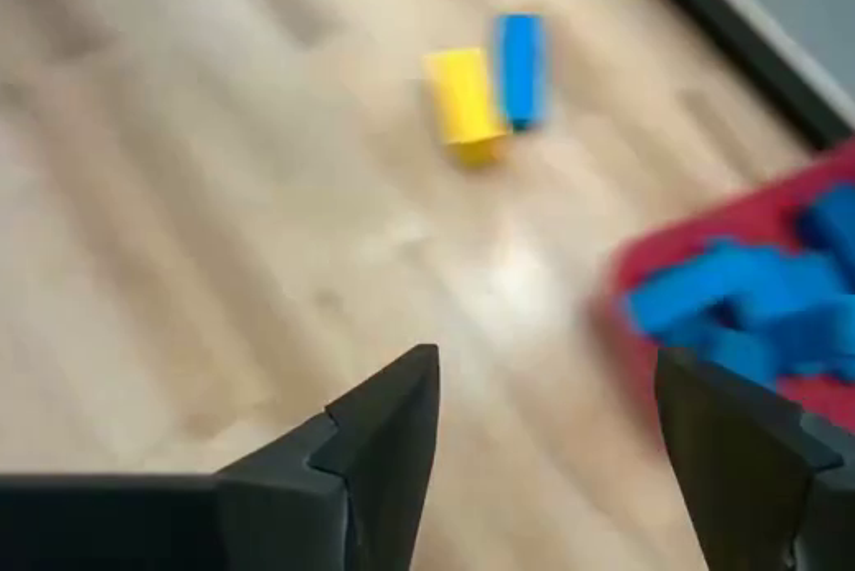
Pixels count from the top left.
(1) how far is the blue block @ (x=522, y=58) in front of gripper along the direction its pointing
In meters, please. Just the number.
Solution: 0.266
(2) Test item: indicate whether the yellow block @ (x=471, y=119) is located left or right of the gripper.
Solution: left
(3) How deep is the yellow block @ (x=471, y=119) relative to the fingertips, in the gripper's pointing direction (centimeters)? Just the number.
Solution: 22.6
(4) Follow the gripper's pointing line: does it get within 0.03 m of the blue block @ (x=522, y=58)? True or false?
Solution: false
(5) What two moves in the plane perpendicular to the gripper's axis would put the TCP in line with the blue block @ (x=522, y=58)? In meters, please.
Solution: right by 0.003 / up by 0.068
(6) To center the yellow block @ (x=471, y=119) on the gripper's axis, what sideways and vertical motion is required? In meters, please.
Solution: left by 0.028 / up by 0.034
